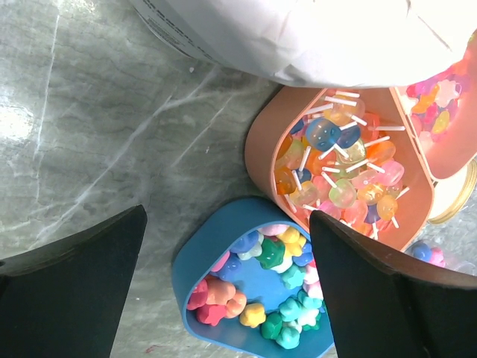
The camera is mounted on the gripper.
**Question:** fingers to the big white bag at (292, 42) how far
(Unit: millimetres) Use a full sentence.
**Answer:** The big white bag at (292, 42) lies roughly 98 millimetres from the fingertips.

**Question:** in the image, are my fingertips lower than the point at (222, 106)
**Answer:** Yes.

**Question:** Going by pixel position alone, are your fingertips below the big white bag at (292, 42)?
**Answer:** Yes.

